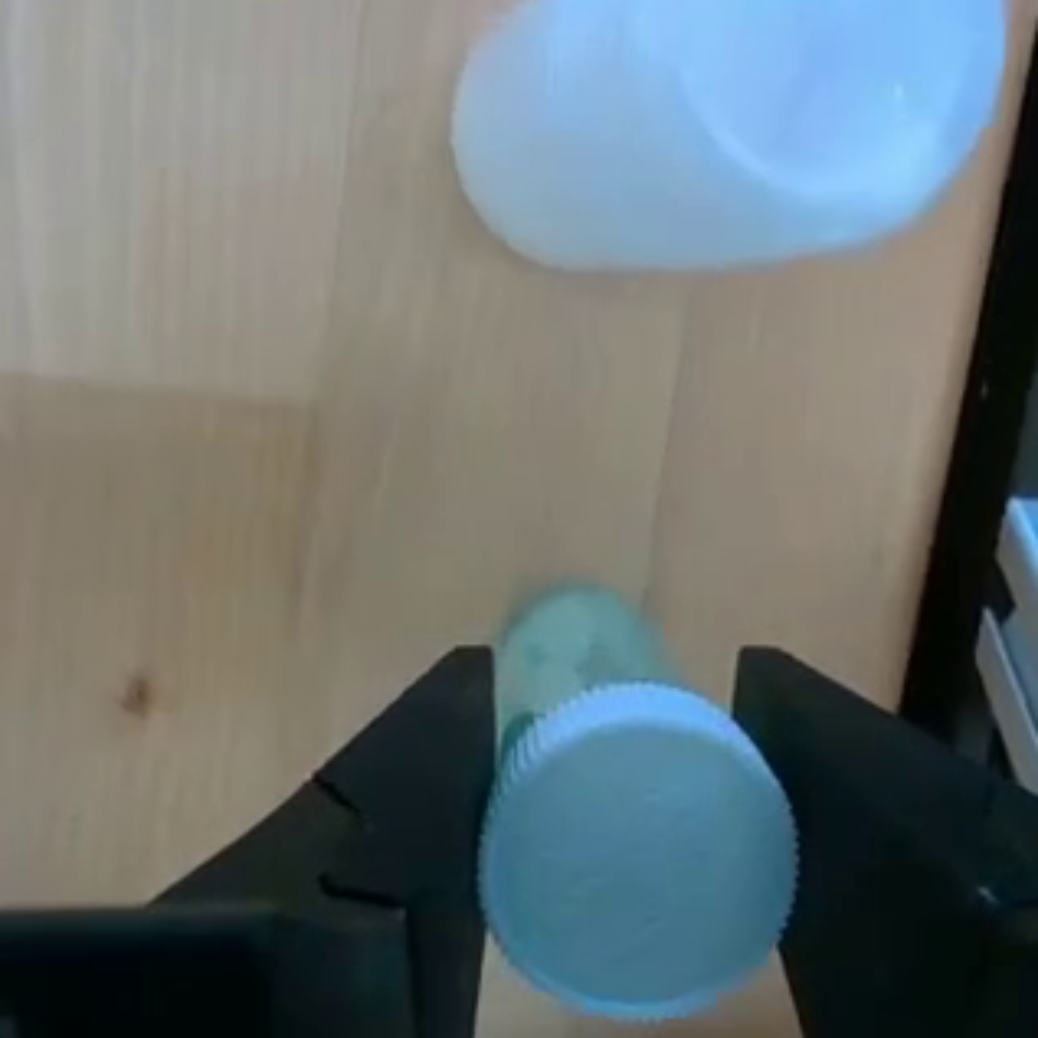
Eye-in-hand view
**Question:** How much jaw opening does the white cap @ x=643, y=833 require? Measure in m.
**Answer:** It measures about 0.025m.

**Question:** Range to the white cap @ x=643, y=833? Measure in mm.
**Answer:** Around 83mm.

